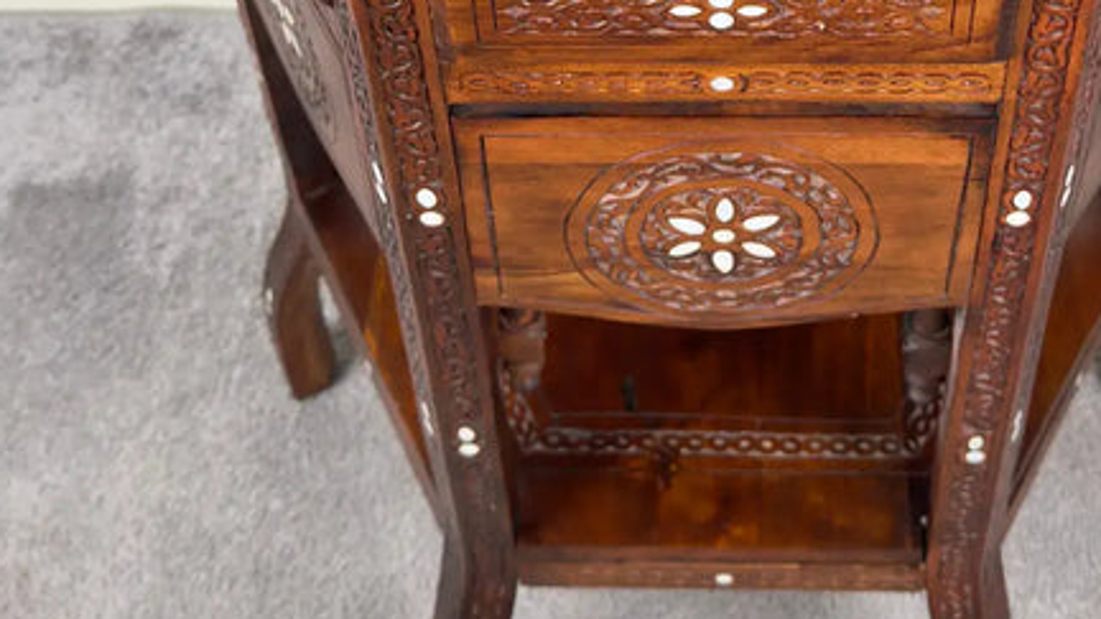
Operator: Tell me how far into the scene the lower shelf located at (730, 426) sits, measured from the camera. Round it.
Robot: Somewhere near 1.3 metres.
